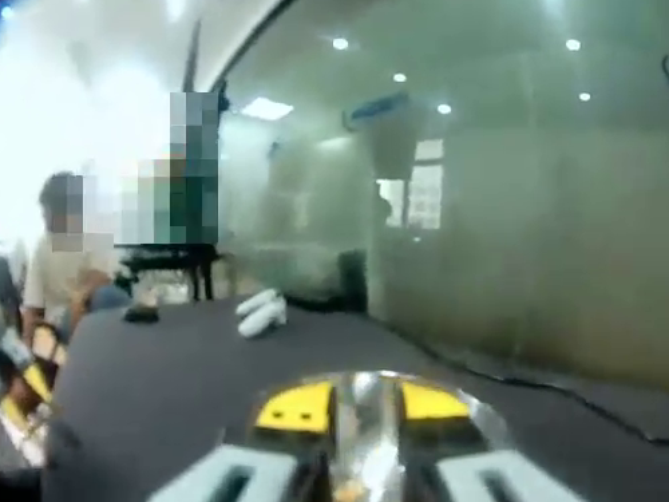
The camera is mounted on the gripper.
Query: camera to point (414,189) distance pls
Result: It's roughly 23.4 inches from the lens.
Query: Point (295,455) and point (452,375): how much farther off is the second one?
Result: The gap is 12.8 inches.
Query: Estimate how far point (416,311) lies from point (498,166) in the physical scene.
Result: Roughly 14.4 inches in a straight line.
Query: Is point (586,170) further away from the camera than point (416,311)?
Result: no
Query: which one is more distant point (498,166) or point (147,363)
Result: Point (498,166) is further.
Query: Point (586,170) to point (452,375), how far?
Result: 15.8 inches or so.
